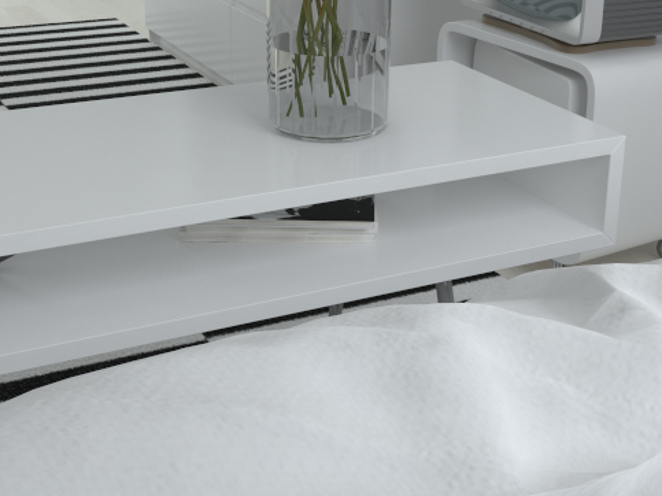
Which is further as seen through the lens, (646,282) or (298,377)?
(646,282)

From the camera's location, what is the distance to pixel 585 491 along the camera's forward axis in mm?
253

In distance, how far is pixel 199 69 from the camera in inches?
154

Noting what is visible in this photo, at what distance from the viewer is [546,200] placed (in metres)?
1.77

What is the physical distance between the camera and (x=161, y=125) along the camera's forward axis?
5.37 ft

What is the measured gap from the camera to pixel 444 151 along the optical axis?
60.9 inches

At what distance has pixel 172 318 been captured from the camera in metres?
1.41

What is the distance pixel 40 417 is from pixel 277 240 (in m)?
1.39

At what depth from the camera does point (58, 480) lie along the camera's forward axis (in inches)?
8.3

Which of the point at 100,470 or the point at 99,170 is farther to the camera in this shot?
the point at 99,170

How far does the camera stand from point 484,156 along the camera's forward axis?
5.01 feet

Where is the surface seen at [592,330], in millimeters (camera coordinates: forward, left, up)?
(334, -72, -23)

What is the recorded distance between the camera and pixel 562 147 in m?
1.57

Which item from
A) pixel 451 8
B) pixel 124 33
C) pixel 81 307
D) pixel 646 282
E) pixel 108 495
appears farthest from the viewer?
pixel 124 33

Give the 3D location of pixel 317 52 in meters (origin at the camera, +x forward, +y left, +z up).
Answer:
(1.52, 0.02, 0.25)

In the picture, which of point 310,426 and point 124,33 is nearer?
point 310,426

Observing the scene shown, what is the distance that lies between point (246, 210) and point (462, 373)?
44.1 inches

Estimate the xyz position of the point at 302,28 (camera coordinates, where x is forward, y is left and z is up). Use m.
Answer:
(1.51, 0.04, 0.28)

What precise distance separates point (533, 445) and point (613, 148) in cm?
138

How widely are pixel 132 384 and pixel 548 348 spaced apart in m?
0.11

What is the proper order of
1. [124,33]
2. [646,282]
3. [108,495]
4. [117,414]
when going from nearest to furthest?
[108,495] → [117,414] → [646,282] → [124,33]

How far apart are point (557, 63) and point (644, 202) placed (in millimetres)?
327

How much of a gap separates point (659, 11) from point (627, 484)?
2.04 m
